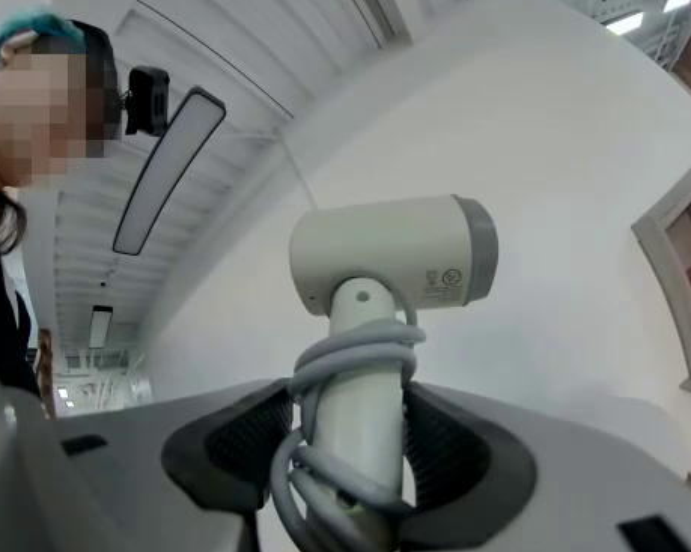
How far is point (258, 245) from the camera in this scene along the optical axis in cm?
128.1

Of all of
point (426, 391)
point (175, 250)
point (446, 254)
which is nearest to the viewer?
point (426, 391)

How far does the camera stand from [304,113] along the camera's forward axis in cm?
125.6

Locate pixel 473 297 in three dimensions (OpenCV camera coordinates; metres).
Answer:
(0.068, 0.011, 0.111)

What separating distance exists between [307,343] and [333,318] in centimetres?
97.5

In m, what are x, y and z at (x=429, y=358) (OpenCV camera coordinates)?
(0.297, 0.295, 0.752)

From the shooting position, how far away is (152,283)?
2040 millimetres

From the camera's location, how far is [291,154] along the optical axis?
124.9 centimetres

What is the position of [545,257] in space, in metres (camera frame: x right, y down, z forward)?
(0.652, -0.057, 0.595)

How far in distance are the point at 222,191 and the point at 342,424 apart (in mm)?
1918

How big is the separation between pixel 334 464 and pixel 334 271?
8.1cm

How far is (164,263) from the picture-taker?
190.8 cm

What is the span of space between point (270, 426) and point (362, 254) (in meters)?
0.085

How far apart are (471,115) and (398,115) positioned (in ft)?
1.116

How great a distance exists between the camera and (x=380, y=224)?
0.110 meters

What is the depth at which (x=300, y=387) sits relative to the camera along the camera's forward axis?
0.088 m

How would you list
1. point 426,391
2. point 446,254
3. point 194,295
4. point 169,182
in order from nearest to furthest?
point 426,391 < point 446,254 < point 169,182 < point 194,295

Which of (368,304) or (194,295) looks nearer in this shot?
(368,304)

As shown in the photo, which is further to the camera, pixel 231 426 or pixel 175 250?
pixel 175 250

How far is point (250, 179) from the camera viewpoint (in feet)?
4.690

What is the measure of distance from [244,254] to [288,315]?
524 millimetres

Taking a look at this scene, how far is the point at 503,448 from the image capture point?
42mm

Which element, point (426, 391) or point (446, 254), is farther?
point (446, 254)
